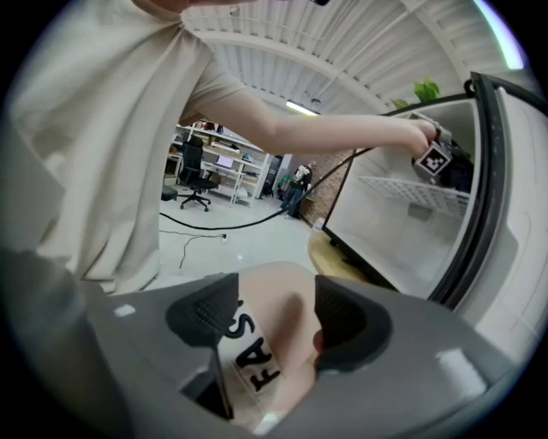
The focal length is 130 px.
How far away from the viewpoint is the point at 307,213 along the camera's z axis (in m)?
3.600

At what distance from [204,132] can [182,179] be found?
1.471 m

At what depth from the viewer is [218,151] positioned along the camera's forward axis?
8.329 feet

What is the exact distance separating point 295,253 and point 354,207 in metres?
1.542

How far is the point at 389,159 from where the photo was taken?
398mm

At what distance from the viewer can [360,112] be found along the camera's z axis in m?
1.889

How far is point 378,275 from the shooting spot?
224 mm

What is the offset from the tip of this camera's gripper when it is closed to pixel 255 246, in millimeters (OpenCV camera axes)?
(-245, 366, 1519)

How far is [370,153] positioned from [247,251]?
4.711 ft

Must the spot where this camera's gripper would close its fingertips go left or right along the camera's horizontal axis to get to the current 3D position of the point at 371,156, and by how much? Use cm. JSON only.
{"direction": "right", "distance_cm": 36.8}

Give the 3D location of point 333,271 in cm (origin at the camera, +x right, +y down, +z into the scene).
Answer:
(13.6, 13.3, 26.9)

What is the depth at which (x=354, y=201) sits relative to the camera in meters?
0.439

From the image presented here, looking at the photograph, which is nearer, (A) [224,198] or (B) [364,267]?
(B) [364,267]

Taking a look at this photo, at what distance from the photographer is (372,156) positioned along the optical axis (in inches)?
15.48

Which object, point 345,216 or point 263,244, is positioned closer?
point 345,216

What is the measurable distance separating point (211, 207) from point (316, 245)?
85.43 inches

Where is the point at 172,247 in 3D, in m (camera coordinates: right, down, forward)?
(-0.960, 0.311, 0.998)

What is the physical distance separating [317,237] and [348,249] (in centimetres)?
14.3

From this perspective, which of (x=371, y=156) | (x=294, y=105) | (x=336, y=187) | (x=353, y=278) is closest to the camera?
(x=353, y=278)

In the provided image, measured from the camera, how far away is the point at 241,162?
2723 millimetres

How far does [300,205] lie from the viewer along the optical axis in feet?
12.949

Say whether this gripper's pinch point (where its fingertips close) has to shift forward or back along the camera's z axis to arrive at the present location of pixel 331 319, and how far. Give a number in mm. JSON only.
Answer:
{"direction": "back", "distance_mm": 42}

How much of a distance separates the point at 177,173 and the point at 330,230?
11.239 feet

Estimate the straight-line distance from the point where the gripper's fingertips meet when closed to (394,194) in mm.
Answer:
517

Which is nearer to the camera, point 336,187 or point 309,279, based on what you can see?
point 309,279

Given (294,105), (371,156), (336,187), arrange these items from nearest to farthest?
(371,156)
(294,105)
(336,187)

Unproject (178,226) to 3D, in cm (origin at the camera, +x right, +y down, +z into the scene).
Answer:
(-113.6, 14.8, 130.3)
